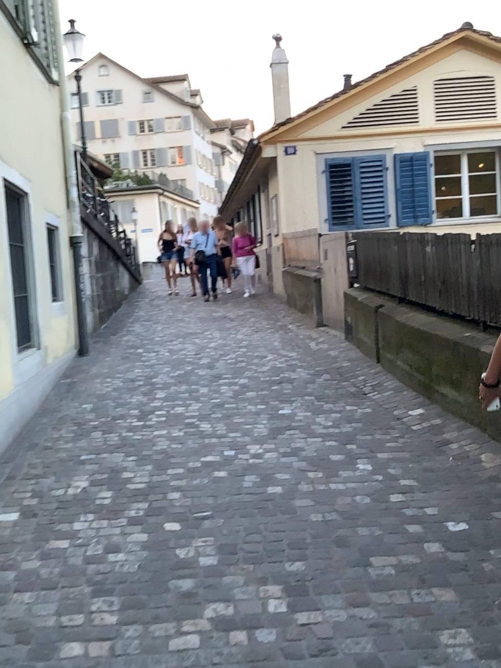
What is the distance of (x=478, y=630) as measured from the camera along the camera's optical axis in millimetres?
2631

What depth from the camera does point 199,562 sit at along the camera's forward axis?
3.18 metres

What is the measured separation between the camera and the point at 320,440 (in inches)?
194

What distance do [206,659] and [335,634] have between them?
45cm

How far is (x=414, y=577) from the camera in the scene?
9.89 ft

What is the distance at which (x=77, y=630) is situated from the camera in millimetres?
2681

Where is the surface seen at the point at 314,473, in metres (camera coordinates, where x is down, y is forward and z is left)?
(0.77, 4.29, -0.35)

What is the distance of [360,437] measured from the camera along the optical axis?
4.98 meters

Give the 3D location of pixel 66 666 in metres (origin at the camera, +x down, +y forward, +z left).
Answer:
(1.05, 2.47, 0.58)

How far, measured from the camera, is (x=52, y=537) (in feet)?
11.4

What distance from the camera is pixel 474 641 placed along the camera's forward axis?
257 cm

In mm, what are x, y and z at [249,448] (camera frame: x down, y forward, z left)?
(713, 4827, 7)

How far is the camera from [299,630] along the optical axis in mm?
2651
